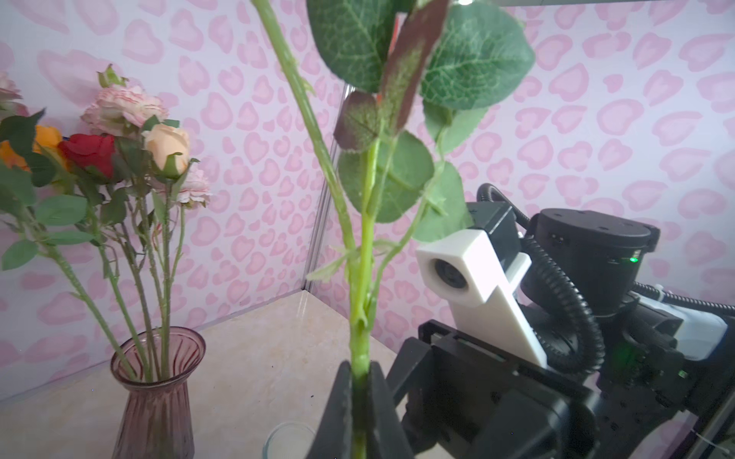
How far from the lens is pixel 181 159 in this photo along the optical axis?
308 millimetres

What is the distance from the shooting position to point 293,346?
0.705m

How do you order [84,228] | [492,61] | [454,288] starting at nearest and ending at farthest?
[492,61] → [454,288] → [84,228]

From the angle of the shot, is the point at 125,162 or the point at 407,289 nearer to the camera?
the point at 125,162

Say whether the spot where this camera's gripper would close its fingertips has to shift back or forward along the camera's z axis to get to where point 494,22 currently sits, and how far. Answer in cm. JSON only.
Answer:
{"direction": "back", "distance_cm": 2.1}

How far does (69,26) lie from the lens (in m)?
0.377

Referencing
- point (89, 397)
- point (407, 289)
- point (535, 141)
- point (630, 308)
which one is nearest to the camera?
point (630, 308)

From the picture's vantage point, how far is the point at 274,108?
2.246ft

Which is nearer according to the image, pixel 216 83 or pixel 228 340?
pixel 216 83

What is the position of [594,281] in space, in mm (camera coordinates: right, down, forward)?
(149, 31, 161)

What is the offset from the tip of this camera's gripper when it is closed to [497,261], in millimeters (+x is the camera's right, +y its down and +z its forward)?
(67, -37, 29)

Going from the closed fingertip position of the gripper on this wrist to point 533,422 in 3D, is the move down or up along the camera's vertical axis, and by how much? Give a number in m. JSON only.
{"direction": "down", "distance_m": 0.026}

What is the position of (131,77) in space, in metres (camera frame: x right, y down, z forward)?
(-0.392, -0.246, 0.447)

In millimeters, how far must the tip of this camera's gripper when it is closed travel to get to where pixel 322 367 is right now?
643

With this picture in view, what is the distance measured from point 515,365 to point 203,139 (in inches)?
25.87

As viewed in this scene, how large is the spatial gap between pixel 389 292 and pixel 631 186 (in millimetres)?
639

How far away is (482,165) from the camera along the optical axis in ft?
2.259

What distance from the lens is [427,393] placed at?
165mm

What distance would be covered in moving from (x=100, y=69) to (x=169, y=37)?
4.92 inches

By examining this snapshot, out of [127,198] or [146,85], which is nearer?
[127,198]

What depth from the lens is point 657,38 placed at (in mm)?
511

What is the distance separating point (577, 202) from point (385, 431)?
0.738 metres

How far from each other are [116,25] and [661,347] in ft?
2.463

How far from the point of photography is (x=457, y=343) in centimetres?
16.2

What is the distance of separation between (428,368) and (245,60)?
68.6cm

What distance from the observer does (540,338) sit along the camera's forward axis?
0.157m

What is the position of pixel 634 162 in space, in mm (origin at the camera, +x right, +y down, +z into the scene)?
(584, -132, 542)
